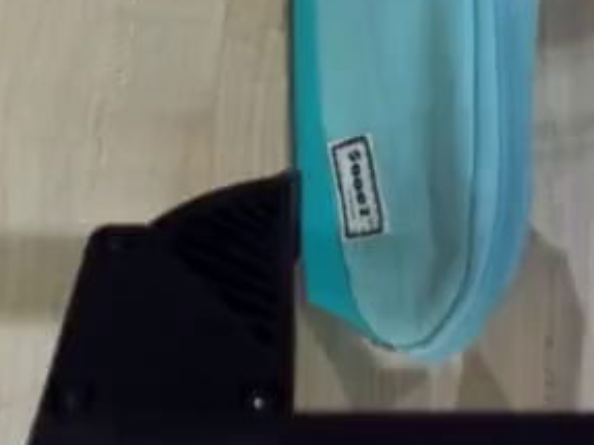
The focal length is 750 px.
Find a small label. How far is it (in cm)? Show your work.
Position in the image: (348, 152)
Endpoints: (350, 139), (366, 236)
Apparent size = sqrt((366 - 350)^2 + (236 - 139)^2) = 98 px
Actual size: about 3.4 cm
Distance from the camera = focal length * actual size / apparent size = 750 * 3.4 / 98 = 26.0 cm
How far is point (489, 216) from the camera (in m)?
0.224
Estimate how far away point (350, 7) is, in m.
0.269
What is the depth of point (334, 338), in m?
0.281
